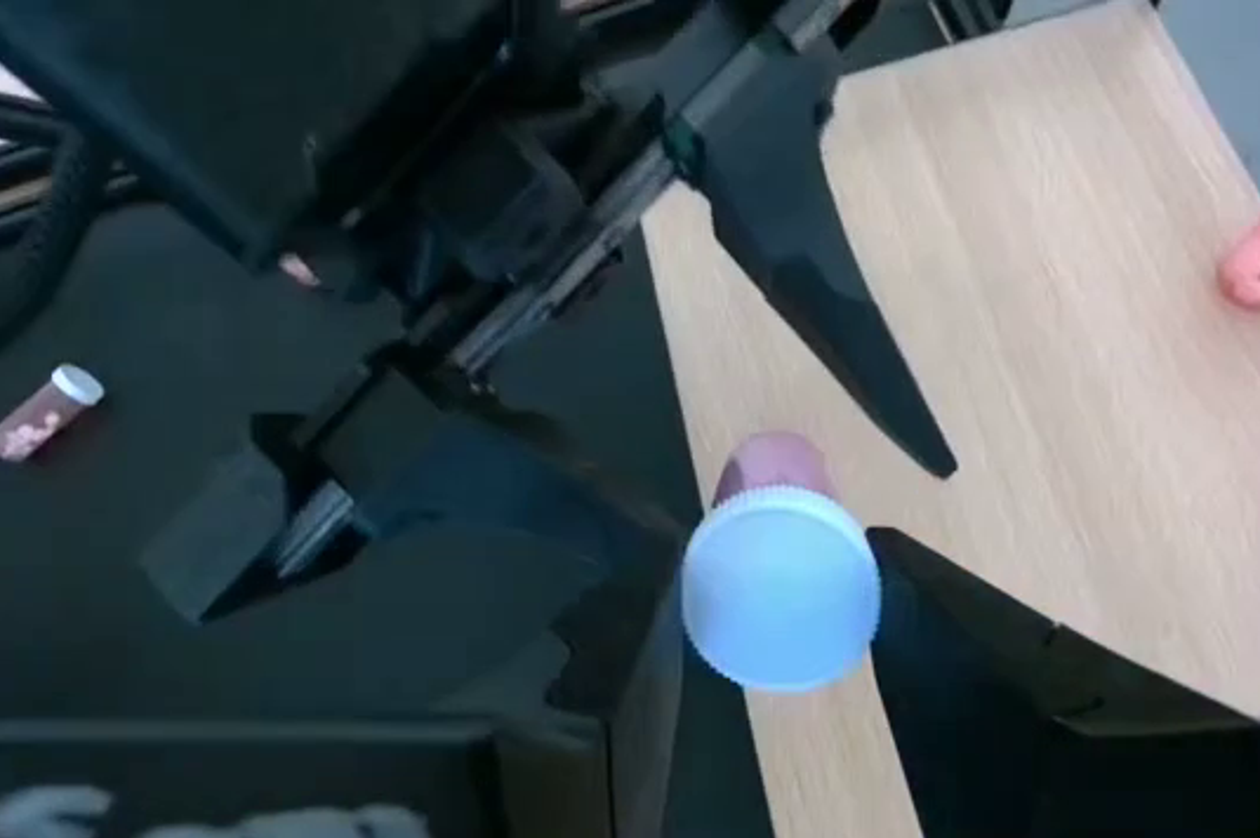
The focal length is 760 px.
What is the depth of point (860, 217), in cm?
26.3
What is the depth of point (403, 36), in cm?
8.8
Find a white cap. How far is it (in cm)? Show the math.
Location: (778, 563)
Endpoints: (780, 488), (780, 690)
Size in the image = 690 - 488 = 202 px
True size ≈ 2.7 cm
Distance from the camera = focal length · true size / size in the image = 760 · 2.7 / 202 = 10.2 cm
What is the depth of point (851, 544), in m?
0.098
